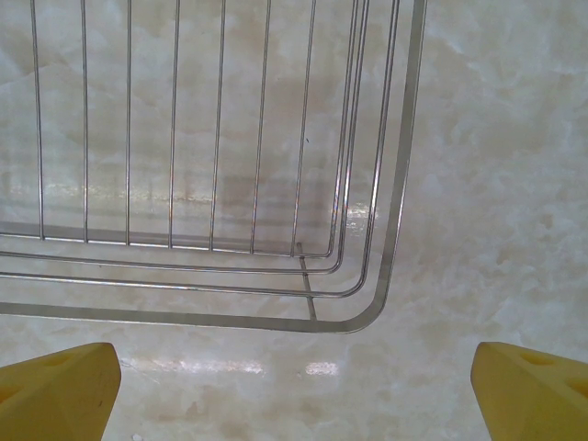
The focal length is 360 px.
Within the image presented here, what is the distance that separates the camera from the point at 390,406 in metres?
0.32

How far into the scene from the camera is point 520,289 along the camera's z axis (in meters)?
0.31

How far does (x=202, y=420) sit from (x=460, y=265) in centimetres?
25.9

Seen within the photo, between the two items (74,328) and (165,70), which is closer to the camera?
(165,70)

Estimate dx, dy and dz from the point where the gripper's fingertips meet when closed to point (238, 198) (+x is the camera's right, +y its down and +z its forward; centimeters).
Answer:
(-4.4, -5.5, 19.1)

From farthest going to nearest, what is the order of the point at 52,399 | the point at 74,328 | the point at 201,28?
1. the point at 74,328
2. the point at 201,28
3. the point at 52,399

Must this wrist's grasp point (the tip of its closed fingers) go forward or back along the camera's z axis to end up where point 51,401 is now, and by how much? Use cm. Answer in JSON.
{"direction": "back", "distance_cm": 2.4}

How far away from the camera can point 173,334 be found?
0.30 metres

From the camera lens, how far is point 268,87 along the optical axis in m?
0.27

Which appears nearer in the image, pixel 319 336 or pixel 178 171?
pixel 178 171

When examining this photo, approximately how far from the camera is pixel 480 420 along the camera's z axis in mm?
333

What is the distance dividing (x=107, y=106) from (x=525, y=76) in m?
0.33

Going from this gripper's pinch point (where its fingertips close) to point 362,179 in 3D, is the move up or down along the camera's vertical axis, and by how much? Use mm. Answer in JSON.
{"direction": "up", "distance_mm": 71}

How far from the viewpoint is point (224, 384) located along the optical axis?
0.31 metres

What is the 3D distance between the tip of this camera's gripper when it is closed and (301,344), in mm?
224

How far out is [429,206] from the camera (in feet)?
0.97

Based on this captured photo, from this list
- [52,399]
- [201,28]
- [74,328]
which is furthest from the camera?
[74,328]

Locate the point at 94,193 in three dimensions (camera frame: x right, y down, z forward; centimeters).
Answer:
(-15.3, -2.4, 27.5)

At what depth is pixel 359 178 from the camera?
11.35 inches

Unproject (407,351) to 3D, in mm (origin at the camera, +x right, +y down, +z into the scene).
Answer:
(99, 112, 316)

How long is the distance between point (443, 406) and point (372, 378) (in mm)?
74

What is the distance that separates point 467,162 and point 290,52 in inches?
6.48

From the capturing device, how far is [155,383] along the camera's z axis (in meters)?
0.30

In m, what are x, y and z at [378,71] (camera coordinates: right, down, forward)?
(0.064, -0.117, 0.276)

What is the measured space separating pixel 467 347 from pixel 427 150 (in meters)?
0.18

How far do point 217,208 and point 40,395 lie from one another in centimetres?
22.3

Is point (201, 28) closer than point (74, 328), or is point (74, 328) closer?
point (201, 28)
